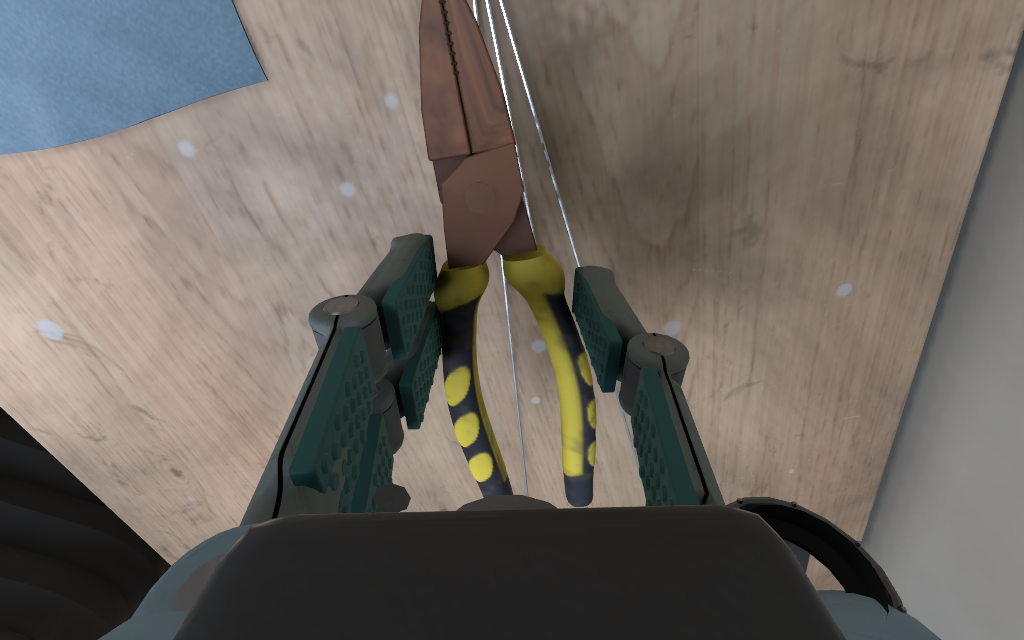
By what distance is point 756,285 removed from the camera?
0.24 meters

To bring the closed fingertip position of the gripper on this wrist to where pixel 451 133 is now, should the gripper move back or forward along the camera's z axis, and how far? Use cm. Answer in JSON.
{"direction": "back", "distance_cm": 1.9}

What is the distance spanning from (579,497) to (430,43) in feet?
0.59

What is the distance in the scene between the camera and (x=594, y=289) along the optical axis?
12.7 cm

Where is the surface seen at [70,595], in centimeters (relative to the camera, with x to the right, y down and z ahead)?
(-38.7, 24.2, 34.8)

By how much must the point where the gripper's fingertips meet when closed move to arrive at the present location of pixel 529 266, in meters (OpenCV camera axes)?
(0.007, -0.015, -0.004)

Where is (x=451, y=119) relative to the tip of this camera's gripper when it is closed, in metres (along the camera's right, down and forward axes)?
(-0.015, -0.054, -0.021)

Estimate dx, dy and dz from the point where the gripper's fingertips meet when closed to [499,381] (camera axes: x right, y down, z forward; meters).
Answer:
(-0.007, 0.043, 0.135)

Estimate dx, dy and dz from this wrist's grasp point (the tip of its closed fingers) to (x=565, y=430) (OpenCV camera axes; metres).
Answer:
(0.024, 0.048, 0.033)

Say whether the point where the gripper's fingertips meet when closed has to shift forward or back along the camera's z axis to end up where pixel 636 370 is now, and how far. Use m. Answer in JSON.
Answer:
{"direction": "back", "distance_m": 0.035}

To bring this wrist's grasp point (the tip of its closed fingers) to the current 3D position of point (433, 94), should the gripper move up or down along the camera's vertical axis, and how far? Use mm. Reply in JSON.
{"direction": "up", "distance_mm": 60}

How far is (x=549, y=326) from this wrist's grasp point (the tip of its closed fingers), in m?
0.02

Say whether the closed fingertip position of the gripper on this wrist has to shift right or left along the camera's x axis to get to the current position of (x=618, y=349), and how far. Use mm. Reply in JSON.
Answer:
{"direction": "right", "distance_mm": 30}

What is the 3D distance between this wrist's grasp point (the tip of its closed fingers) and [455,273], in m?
0.02

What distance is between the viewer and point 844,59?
18.3 centimetres

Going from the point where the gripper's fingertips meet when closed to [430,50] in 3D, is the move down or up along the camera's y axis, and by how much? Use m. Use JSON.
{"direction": "up", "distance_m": 0.069}

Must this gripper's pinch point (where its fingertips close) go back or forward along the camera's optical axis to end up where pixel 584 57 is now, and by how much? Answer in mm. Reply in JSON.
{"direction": "forward", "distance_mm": 49}

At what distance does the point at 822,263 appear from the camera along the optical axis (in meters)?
0.23
